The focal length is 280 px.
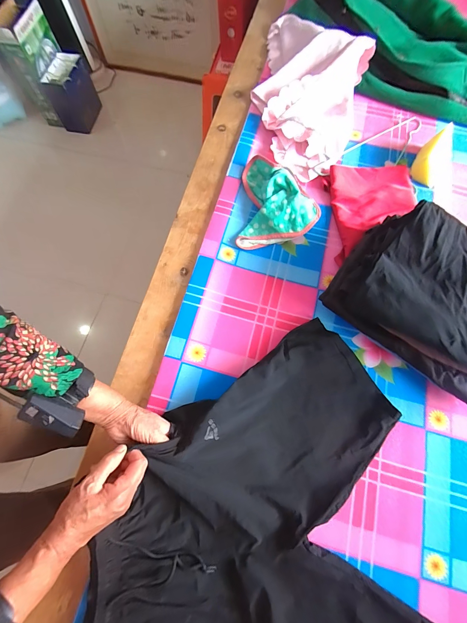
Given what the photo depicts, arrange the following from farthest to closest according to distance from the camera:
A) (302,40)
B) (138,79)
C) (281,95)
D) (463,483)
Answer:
(138,79) > (302,40) > (281,95) > (463,483)

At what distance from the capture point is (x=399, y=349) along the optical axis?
0.55 meters

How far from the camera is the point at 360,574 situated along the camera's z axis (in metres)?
0.45

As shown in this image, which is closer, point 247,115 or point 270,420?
point 270,420

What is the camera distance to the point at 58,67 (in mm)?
1474

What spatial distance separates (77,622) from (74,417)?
337mm

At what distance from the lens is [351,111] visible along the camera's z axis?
76.8 centimetres

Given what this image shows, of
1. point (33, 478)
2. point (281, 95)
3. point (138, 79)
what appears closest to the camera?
point (281, 95)

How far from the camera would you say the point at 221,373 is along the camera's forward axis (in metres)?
0.56

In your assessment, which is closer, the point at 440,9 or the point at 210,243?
the point at 210,243

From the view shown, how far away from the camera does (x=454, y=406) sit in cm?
54.9

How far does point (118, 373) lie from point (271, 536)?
0.40 metres

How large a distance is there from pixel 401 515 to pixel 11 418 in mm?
740

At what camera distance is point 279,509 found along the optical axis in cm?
47.3

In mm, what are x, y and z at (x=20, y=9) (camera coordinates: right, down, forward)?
(-1050, -1488, 1363)

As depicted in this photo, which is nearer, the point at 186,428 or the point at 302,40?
the point at 186,428

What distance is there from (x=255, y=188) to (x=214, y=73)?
1054mm

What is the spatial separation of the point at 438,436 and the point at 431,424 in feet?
0.08

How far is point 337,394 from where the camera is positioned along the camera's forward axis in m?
0.55

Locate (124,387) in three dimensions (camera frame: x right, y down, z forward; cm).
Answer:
(-21.5, 15.1, 54.6)

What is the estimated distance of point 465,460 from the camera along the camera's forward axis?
51.5 centimetres

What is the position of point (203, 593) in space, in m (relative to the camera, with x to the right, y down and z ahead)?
(-0.048, 0.444, 0.435)

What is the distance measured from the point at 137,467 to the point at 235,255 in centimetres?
45.7
